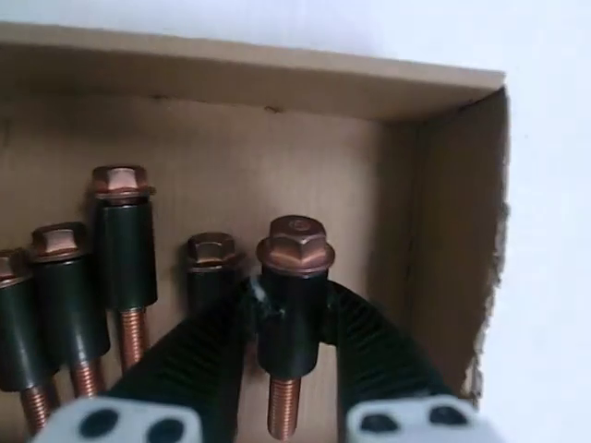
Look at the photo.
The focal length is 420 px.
box pixel: [259, 82]
the black sleeve at [289, 331] depth (from camera): 4.7 in
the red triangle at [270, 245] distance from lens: not in the image
bolt (x, y): [295, 244]
